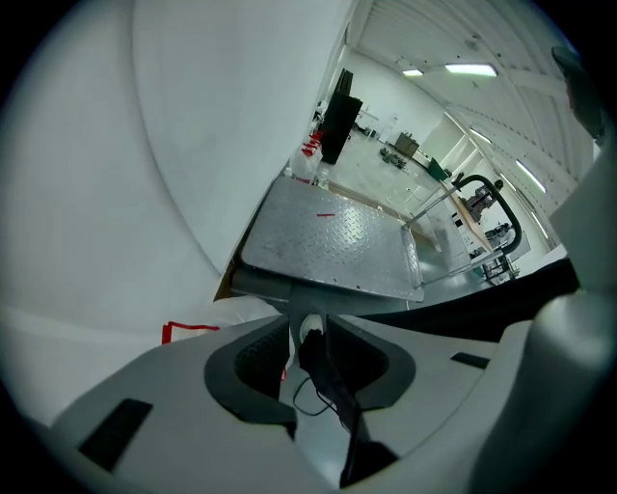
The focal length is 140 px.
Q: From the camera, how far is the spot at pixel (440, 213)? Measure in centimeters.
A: 72.8 centimeters
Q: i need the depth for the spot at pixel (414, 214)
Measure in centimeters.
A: 221.6 centimeters
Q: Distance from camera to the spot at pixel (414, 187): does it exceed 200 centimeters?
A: yes
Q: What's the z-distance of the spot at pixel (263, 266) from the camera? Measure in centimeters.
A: 60.1 centimeters
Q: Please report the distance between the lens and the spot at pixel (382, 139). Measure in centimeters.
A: 455.7 centimeters
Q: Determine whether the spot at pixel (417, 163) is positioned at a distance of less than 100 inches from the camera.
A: no
